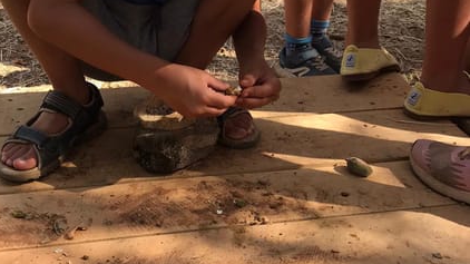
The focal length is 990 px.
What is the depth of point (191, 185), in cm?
133.8
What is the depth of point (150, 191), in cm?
132.4
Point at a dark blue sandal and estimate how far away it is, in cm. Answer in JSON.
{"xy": [59, 142], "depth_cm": 137.3}
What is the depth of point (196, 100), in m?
1.245
